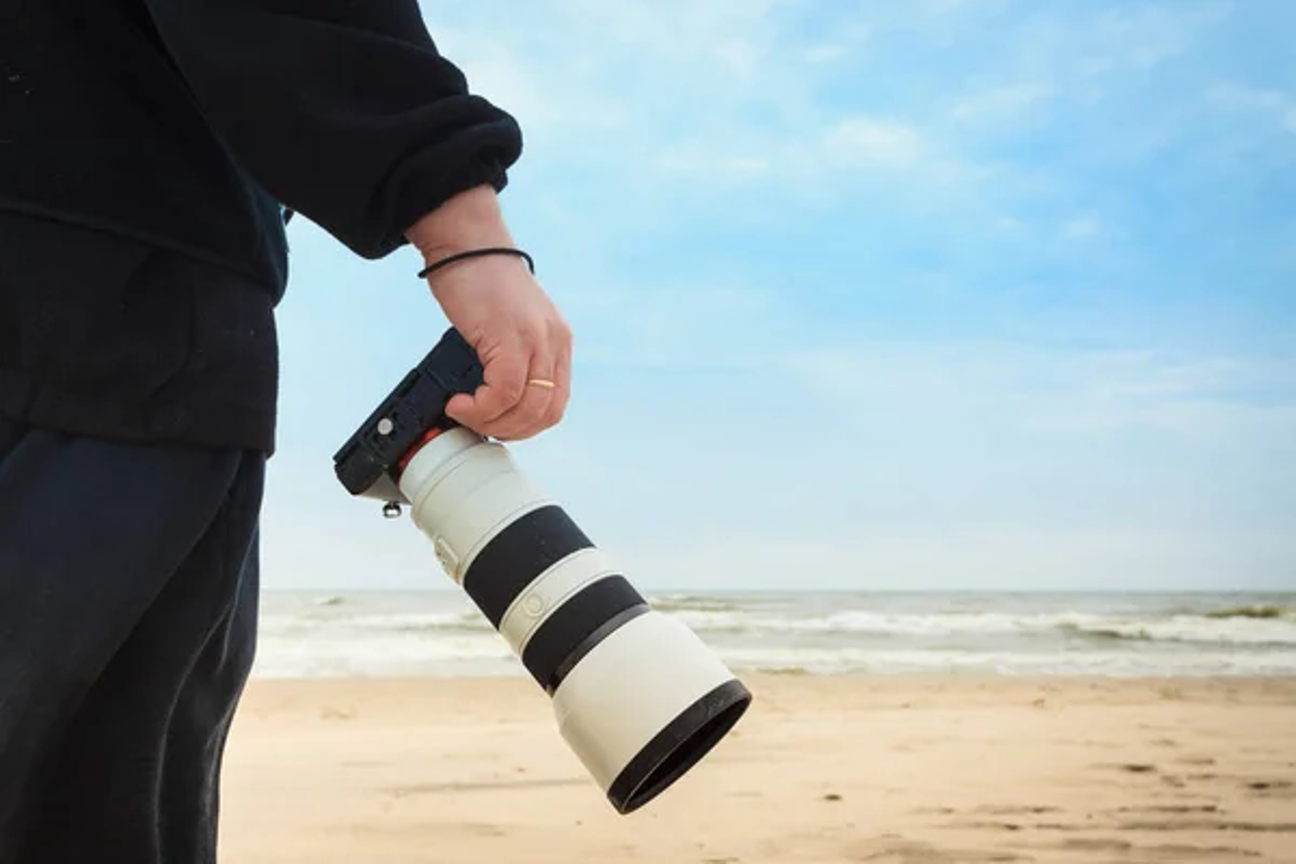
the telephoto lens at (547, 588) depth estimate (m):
1.275
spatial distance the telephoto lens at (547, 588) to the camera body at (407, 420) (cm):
13.3
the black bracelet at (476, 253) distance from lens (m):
1.180
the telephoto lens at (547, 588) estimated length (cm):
28.8
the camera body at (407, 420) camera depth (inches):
50.3
